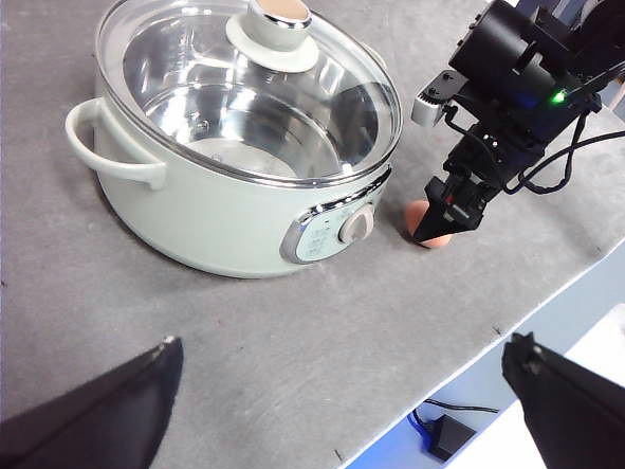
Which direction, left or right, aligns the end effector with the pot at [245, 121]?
I'm going with left.
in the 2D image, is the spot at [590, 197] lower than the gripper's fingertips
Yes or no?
No.
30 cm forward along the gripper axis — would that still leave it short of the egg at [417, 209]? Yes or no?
Yes
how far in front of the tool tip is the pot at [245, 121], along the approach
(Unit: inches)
About 15.8 in.
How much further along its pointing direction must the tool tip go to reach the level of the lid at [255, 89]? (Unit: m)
0.394 m or so.
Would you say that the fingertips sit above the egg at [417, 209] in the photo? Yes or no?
No.
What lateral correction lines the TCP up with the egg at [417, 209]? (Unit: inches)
Approximately 3.0 in to the right.
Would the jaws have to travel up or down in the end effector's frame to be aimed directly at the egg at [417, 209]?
You'd move down.
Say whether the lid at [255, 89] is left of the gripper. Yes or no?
Yes
